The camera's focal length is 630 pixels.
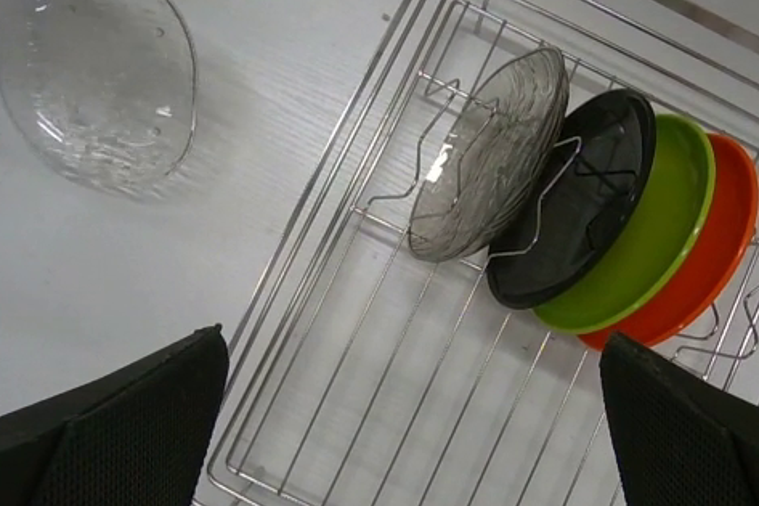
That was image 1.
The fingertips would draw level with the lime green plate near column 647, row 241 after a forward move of one hundred fifty-three millimetres.
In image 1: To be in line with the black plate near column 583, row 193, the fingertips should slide ninety millimetres right.
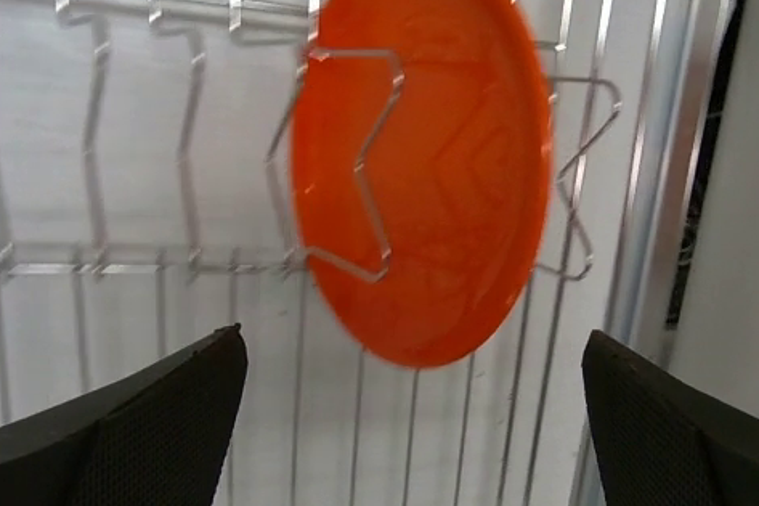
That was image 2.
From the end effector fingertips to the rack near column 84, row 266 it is one hundred ninety-seven millimetres.
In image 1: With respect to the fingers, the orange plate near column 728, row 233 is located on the right.
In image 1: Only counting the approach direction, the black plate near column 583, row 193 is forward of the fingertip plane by one hundred eighty-nine millimetres.
